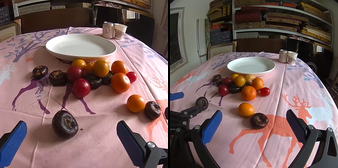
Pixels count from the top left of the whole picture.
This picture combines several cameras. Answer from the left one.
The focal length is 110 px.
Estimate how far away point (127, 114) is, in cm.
18.7
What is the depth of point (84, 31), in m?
0.604
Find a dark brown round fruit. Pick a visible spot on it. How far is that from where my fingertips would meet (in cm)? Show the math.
Where the fingertips would meet: pixel (71, 119), depth: about 13.1 cm
Dark brown round fruit: pixel (65, 124), depth: about 15.1 cm
Ahead = object depth - fingertip depth = 15.1 - 13.1 = 2.0 cm
Right of the fingertips: about -0.9 cm
Down from the fingertips: about 1.3 cm
Straight-line distance = sqrt(ahead^2 + right^2 + down^2) = sqrt(2.0^2 + (-0.9)^2 + 1.3^2) = 2.5 cm
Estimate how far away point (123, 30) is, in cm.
46.1
